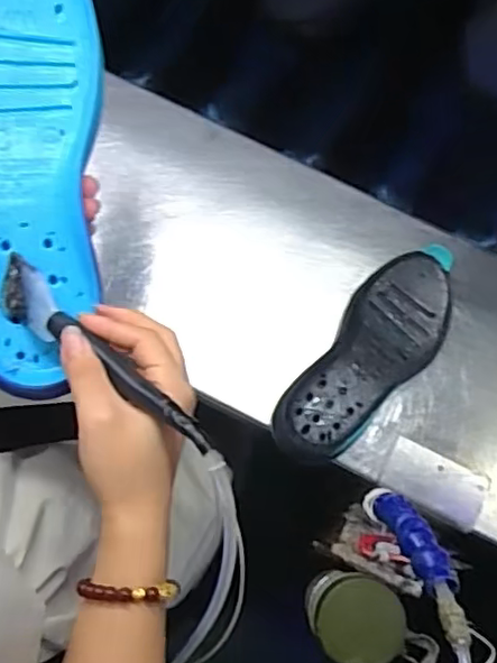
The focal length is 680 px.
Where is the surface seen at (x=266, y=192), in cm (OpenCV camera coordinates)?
(1.6, -12.7, 63.6)

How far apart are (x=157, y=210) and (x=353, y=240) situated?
0.181 metres

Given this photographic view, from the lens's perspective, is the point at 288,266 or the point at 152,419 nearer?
the point at 152,419

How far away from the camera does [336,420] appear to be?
0.566m

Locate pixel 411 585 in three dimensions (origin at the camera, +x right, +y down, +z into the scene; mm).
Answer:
(145, 227, 603)

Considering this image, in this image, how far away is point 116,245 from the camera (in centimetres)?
62.0

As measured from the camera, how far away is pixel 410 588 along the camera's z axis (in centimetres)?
60.3

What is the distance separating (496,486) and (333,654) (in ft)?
0.648

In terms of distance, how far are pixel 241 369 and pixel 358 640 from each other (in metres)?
0.246

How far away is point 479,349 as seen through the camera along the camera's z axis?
0.616 meters

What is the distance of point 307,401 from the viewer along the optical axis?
22.37 inches

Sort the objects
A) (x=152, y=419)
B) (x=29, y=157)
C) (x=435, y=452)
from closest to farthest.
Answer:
1. (x=152, y=419)
2. (x=29, y=157)
3. (x=435, y=452)

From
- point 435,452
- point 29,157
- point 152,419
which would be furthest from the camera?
point 435,452

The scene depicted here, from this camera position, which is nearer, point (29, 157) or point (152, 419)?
point (152, 419)

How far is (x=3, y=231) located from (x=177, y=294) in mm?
215

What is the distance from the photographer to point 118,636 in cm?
36.9

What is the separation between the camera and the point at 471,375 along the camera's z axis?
0.611 m

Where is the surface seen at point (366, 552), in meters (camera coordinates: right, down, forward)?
(0.105, 0.198, 0.605)

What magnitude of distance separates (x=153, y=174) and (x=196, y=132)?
60 millimetres

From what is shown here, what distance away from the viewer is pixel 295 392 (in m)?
0.568

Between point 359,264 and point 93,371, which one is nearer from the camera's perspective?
point 93,371

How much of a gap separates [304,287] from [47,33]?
296 mm

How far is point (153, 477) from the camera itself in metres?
0.358
